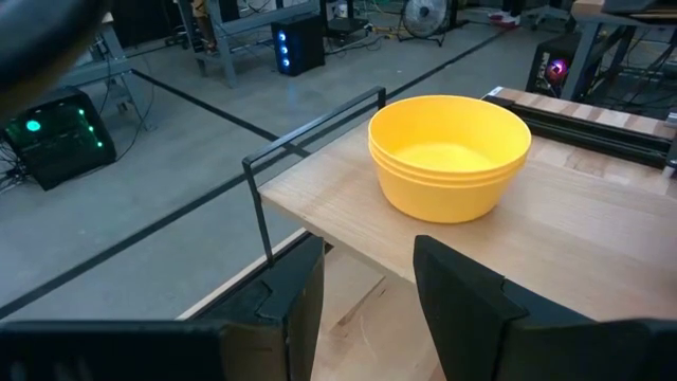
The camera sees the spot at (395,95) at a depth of 2.85 metres.
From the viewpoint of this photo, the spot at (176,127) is 2.70 metres away.
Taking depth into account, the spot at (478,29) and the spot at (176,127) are 3.69 metres apart.
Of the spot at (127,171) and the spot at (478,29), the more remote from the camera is the spot at (478,29).
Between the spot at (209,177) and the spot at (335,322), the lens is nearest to the spot at (335,322).
